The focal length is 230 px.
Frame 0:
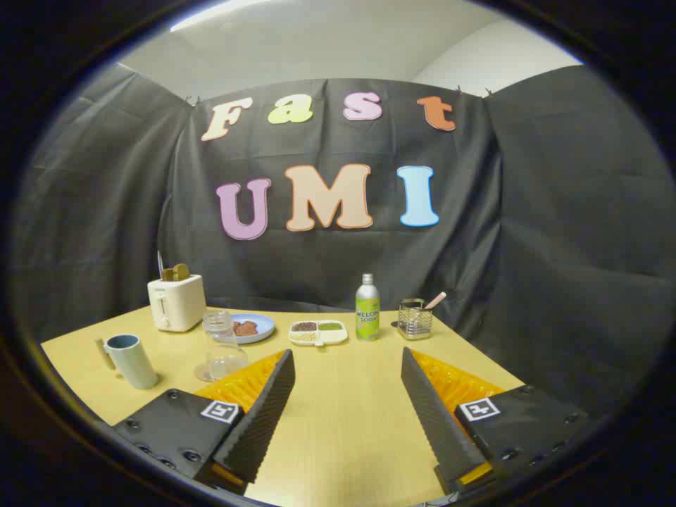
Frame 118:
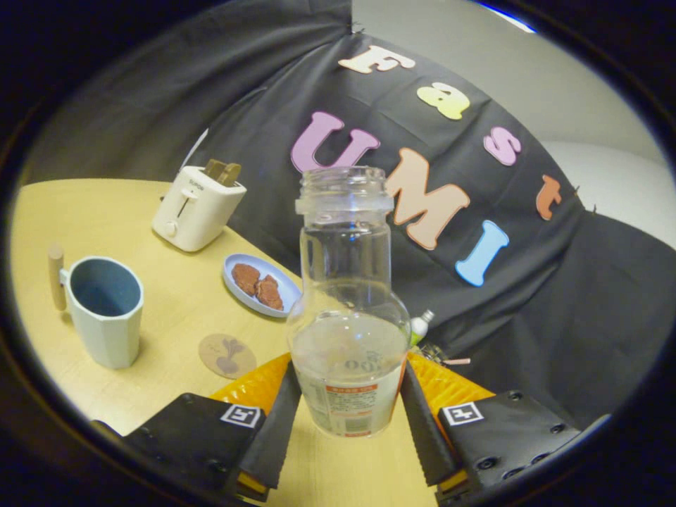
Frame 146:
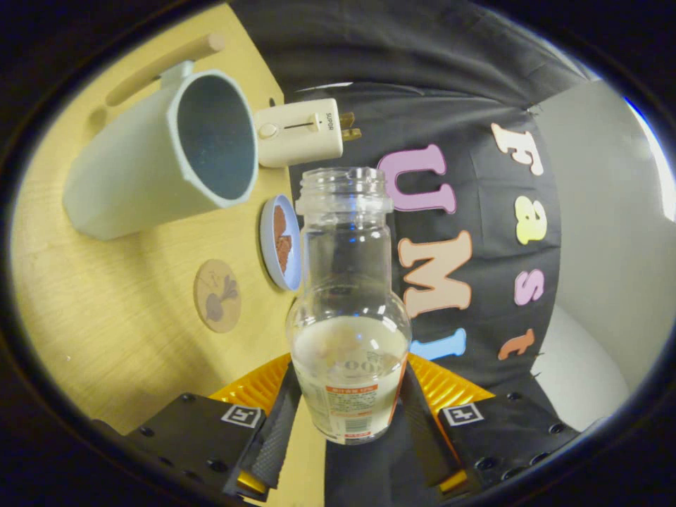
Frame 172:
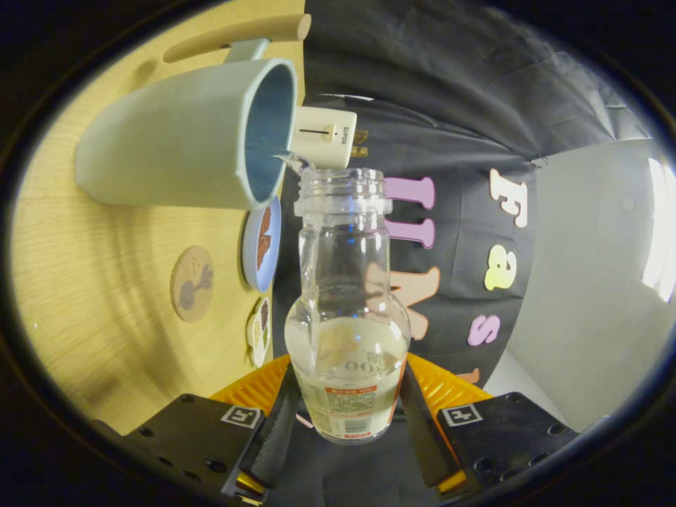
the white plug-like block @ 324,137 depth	0.367 metres
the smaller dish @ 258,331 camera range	0.428 metres
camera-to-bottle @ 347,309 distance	0.094 metres
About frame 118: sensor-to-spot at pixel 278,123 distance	0.819 metres
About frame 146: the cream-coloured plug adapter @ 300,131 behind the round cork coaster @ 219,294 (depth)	0.130 metres
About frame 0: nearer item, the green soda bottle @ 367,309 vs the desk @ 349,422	the desk
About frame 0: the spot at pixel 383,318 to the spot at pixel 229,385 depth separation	0.641 metres
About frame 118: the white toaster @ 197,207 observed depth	0.388 metres
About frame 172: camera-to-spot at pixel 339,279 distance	0.096 metres
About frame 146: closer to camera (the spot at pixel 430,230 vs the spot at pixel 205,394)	the spot at pixel 205,394
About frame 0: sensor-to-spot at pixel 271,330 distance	0.564 metres
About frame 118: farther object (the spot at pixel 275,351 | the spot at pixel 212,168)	the spot at pixel 212,168
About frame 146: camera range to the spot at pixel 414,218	0.846 metres
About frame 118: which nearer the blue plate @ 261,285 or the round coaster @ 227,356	the round coaster
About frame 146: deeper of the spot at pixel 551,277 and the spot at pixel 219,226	the spot at pixel 551,277
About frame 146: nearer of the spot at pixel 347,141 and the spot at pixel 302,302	the spot at pixel 302,302
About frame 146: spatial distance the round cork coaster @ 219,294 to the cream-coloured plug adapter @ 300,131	0.331 metres
